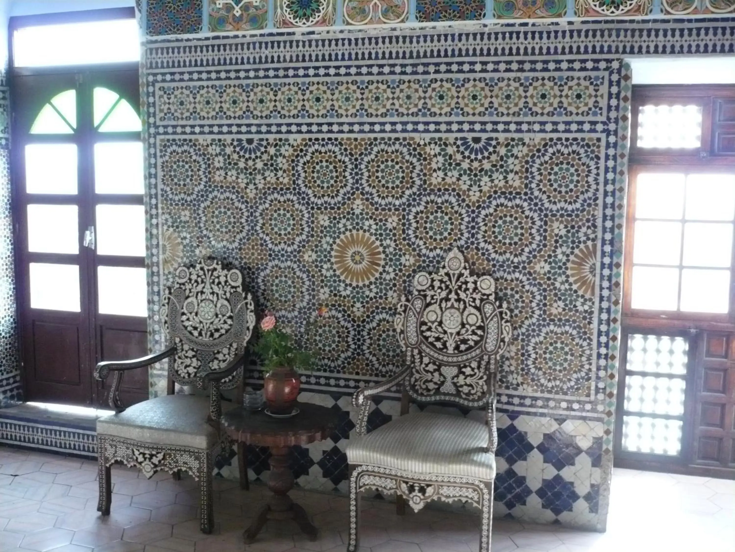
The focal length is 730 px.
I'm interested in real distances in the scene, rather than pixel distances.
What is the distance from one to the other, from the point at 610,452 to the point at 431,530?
3.36 feet

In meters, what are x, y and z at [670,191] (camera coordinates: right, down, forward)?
(1.78, -0.50, 4.30)

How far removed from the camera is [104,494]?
389 cm

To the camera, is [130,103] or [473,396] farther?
[130,103]

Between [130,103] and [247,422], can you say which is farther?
[130,103]

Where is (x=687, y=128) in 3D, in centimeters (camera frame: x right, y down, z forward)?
(185, -85, 422)

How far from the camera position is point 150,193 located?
4461 mm

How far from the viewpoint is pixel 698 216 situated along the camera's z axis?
428 cm

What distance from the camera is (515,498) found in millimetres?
3975

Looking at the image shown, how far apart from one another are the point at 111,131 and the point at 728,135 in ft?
12.4

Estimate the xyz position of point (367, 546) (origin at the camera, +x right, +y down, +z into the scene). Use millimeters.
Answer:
(2, 1330, 3594)

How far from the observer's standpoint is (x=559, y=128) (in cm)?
381

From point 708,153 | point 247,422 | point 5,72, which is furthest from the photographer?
point 5,72

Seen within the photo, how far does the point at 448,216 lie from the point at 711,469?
7.35ft

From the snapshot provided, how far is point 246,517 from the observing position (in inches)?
154

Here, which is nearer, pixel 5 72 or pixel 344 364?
pixel 344 364

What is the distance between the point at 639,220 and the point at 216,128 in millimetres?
2571

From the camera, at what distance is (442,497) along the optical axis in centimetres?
334

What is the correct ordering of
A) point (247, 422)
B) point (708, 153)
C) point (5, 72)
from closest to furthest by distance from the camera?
point (247, 422)
point (708, 153)
point (5, 72)

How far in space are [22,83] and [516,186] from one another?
342 centimetres

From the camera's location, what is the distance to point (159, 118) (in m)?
4.41

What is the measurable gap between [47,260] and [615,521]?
3955 mm

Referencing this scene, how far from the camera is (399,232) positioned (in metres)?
4.07
